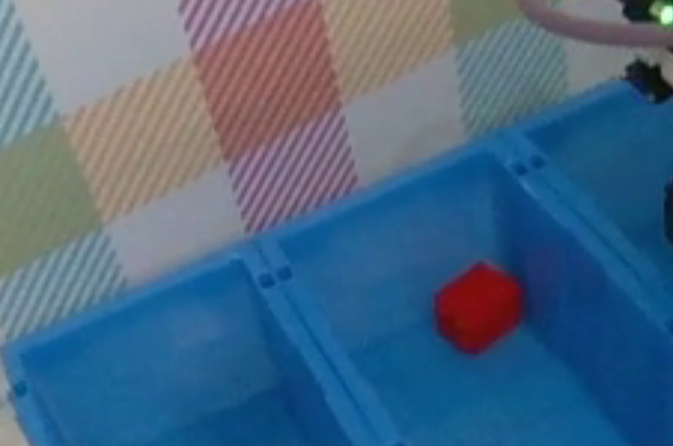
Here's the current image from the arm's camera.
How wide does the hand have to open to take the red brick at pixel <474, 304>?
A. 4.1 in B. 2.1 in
B.

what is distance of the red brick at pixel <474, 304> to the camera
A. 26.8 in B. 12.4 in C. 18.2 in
A.

